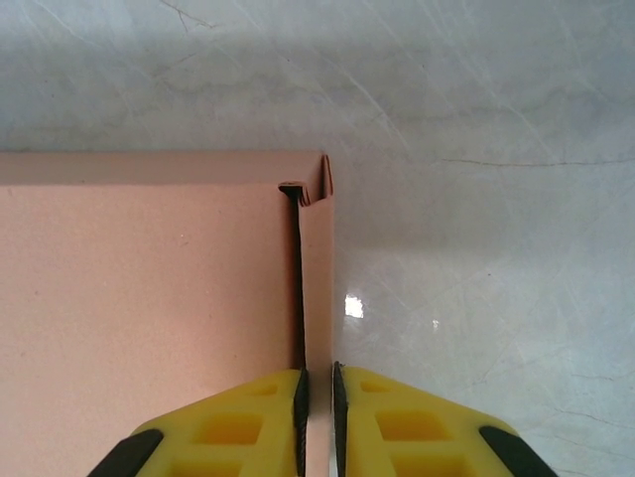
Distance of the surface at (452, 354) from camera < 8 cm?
Nope.
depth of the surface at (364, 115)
Somewhere near 10 cm.
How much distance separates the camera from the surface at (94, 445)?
The surface at (94, 445) sits about 11 cm away.
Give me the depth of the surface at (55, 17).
It's about 10 cm away.
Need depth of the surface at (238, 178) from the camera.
8 cm from the camera.
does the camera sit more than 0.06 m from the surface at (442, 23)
Yep.
